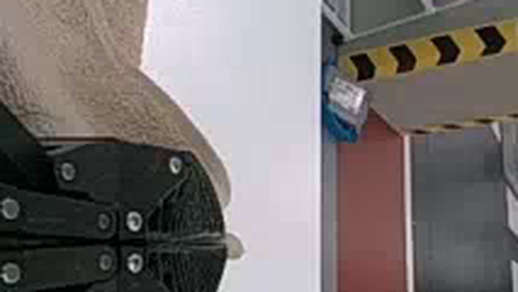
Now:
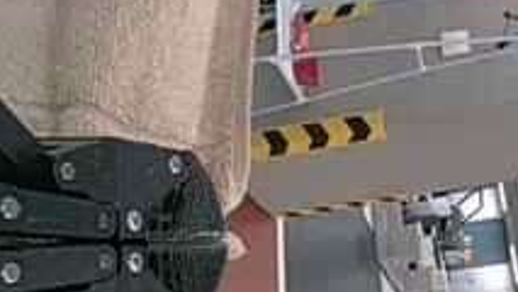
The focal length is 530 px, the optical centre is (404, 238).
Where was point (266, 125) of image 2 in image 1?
[393, 40]
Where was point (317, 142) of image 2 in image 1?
[447, 56]
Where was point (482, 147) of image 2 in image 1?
out of view
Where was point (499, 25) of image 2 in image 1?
out of view
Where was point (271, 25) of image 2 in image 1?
out of view
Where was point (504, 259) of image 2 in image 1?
out of view
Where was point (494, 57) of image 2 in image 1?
out of view
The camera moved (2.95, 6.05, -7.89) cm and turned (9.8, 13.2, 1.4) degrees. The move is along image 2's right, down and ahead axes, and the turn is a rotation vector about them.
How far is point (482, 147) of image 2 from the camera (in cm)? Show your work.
Same point in image 1: out of view, so can't triangulate
Estimated depth ≈ 255.6 cm
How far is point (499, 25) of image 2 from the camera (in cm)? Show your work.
Same point in image 1: out of view, so can't triangulate
Estimated depth ≈ 235.7 cm
